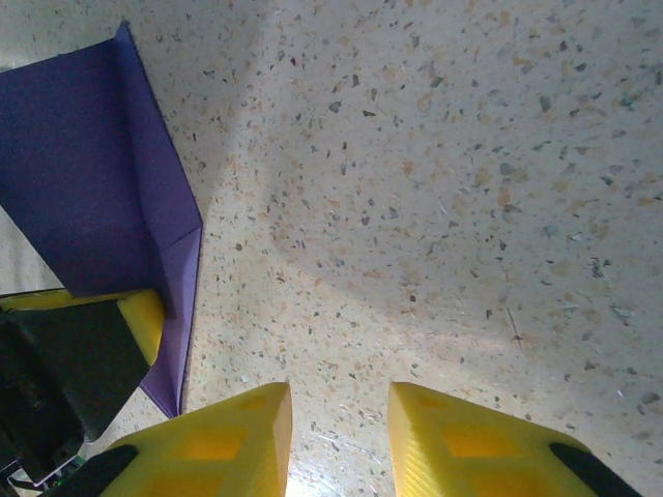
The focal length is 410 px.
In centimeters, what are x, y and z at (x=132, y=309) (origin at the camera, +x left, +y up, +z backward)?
(8.8, -2.5, -17.7)

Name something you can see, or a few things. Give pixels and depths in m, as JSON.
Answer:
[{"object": "table", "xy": [466, 207], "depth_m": 0.104}]

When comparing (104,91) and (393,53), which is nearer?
(393,53)

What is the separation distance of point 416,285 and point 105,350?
13.2 centimetres

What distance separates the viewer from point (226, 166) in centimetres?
15.6

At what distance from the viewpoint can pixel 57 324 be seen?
0.499 feet

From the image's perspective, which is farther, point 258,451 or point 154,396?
point 154,396

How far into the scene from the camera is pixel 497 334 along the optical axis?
107 millimetres

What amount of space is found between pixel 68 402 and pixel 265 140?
0.412 ft

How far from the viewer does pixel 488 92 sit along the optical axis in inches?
3.71

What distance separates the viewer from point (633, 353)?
0.089 metres

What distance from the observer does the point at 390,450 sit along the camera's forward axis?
0.460 ft

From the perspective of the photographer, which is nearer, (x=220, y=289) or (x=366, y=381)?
(x=366, y=381)

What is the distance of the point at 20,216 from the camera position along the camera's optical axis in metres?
0.174

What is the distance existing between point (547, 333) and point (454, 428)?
0.146 feet

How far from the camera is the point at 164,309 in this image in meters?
0.208

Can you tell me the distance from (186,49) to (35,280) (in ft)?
0.958

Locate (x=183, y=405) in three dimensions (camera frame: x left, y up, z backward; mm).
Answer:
(84, -86, -227)
